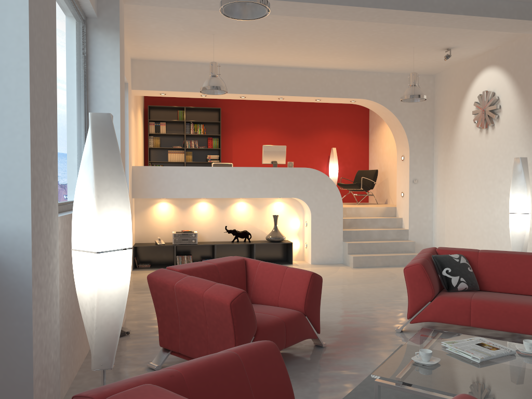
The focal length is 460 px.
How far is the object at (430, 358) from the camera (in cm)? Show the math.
Edges: (412, 357), (438, 362)
Actual size ≈ 16.8 cm
Apparent size = √((438 - 412)² + (362 - 357)²) = 26 px
Depth = focal length × actual size / apparent size = 460 × 16.8 / 26 = 297.2 cm
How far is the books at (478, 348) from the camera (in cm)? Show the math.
Edges: (441, 342), (515, 353)
Actual size ≈ 50.0 cm
Apparent size = √((515 - 441)² + (353 - 342)²) = 75 px
Depth = focal length × actual size / apparent size = 460 × 50.0 / 75 = 306.7 cm
